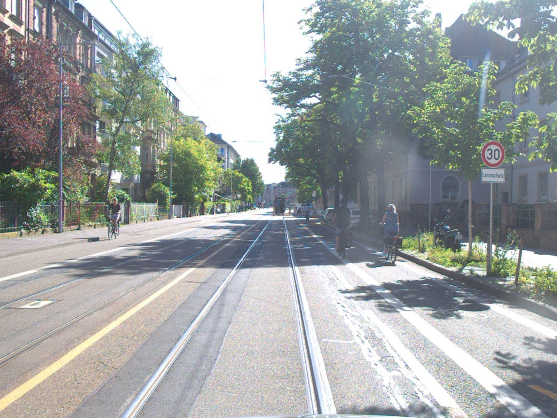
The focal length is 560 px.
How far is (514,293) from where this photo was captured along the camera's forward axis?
32.9ft

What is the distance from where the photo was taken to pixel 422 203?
36797 mm

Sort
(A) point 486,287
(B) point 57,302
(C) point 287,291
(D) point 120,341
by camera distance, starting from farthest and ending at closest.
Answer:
1. (A) point 486,287
2. (C) point 287,291
3. (B) point 57,302
4. (D) point 120,341

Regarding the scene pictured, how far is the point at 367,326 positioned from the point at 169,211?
49011mm

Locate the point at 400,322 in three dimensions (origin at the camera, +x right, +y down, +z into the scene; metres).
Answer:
(1.68, 1.48, 7.70)

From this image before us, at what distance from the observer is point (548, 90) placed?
10.1 meters

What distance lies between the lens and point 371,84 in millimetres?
28095

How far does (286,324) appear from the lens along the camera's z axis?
24.4ft

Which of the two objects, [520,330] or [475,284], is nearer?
[520,330]

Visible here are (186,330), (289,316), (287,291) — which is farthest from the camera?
(287,291)

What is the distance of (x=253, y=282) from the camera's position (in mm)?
11420

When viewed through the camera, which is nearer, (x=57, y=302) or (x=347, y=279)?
(x=57, y=302)

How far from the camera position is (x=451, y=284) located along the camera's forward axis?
12017 millimetres

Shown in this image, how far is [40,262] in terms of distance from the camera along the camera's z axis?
15.2m

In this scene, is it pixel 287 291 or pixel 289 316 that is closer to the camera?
pixel 289 316

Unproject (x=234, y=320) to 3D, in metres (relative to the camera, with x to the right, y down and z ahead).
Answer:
(-0.59, 1.45, 7.68)

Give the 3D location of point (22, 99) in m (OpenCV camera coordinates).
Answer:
(-11.69, -4.76, 26.14)

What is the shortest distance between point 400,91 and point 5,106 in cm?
1912

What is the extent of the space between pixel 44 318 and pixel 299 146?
162 ft

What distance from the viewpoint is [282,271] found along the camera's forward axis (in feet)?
44.1

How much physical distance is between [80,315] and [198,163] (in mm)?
59101

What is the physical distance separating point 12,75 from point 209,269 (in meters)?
16.9

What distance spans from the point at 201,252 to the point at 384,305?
1076cm
